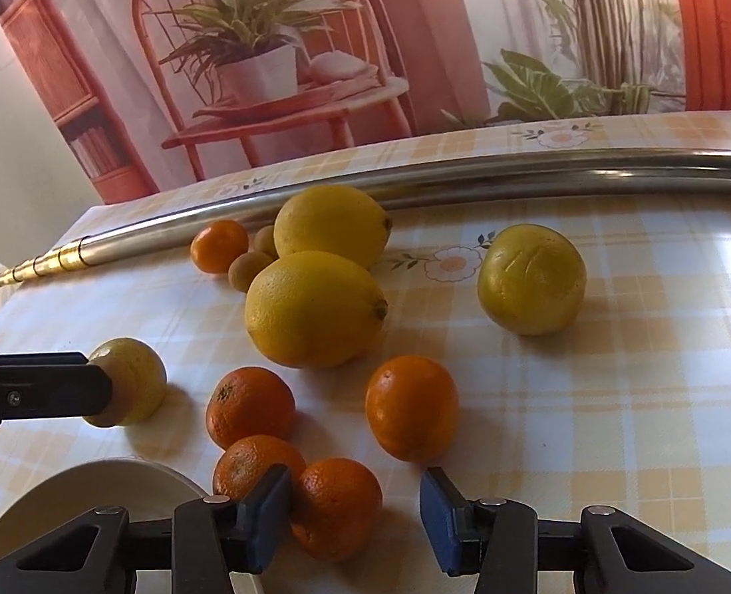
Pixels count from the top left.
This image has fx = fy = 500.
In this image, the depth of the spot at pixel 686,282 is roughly 20.5cm.
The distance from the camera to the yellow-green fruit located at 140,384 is 23.6cm.
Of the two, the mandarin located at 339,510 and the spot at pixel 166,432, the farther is the spot at pixel 166,432.
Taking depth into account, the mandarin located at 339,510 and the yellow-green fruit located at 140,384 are 15.5cm apart.
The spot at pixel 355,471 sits 13.7cm from the camera.
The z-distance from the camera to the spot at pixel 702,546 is 12.1cm.
